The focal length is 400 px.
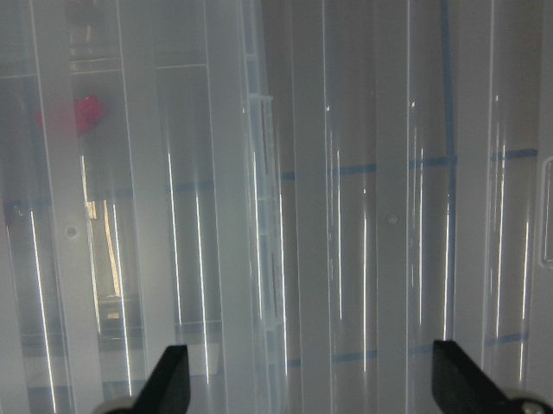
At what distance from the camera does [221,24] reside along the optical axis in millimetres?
290

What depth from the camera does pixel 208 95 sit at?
0.973ft

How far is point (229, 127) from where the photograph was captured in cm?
29.9

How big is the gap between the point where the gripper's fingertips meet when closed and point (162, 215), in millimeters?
189

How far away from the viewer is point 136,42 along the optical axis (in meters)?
0.290

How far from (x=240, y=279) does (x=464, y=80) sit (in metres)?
0.362

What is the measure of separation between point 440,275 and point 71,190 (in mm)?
426

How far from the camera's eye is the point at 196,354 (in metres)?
0.320

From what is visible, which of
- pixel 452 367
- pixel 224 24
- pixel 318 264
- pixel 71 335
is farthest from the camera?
pixel 318 264

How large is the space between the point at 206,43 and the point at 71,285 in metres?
0.211

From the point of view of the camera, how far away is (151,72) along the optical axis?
0.294m

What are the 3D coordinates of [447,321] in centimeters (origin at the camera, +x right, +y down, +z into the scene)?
(21.3, 15.1, 51.4)

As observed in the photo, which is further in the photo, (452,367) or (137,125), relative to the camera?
(137,125)

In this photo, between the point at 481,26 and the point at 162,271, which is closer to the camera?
the point at 162,271

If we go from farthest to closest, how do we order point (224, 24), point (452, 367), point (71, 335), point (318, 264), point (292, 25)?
point (318, 264)
point (292, 25)
point (71, 335)
point (224, 24)
point (452, 367)

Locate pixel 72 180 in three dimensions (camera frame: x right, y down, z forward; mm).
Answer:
(-162, -18, 308)

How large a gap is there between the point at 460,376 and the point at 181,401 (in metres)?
0.091

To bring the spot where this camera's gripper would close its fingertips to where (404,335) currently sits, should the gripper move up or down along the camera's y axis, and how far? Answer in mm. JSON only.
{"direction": "down", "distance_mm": 52}

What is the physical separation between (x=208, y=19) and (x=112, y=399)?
0.314 meters

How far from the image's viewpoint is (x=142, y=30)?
11.37 inches

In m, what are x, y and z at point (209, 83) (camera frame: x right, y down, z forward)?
(-0.053, -0.089, 0.294)

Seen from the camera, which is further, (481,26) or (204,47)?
(481,26)

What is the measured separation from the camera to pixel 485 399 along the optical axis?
110 millimetres

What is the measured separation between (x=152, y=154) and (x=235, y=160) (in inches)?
2.47

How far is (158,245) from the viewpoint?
30.8 centimetres

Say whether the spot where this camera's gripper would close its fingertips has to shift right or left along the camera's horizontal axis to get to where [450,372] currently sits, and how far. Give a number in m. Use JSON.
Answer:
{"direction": "right", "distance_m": 0.044}

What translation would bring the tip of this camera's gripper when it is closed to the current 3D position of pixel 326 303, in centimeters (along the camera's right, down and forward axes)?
(4.5, 6.4, 34.1)
